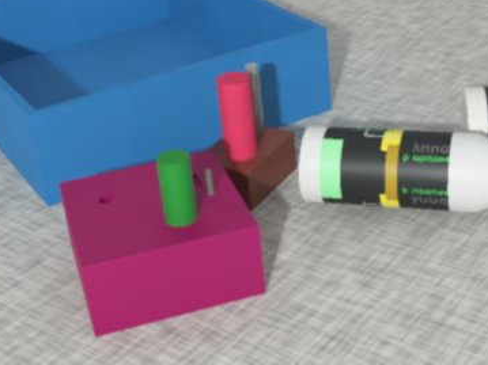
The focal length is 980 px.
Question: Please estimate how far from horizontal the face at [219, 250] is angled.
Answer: 90°

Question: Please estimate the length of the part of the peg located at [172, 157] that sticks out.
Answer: 4.5 centimeters

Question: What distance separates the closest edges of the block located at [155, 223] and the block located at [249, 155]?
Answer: 0.7 centimeters

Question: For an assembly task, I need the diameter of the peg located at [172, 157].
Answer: 2.1 centimeters

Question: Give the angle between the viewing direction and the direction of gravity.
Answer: 61°

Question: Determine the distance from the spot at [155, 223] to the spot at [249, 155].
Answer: 13.1 centimeters

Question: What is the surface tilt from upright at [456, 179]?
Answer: 18°

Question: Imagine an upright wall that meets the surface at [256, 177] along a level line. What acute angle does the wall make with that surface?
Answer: 1°

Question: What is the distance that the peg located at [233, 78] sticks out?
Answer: 6.3 centimeters

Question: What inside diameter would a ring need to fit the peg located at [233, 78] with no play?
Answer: 2.5 centimeters

